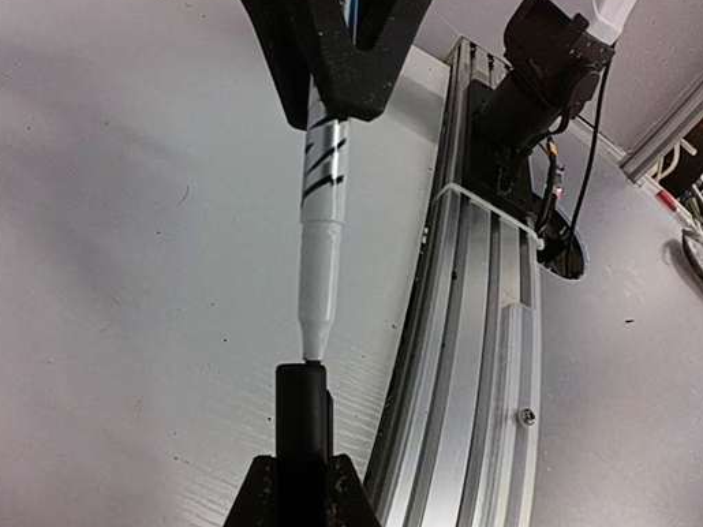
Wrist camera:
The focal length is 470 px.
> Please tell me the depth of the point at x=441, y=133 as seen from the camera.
433 mm
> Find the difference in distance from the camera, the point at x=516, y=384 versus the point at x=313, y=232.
172 mm
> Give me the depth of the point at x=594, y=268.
397 mm
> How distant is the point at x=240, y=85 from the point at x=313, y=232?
280 mm
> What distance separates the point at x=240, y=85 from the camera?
333 mm
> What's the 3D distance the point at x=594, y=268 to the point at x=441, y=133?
195 mm
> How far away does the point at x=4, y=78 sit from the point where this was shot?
236 mm
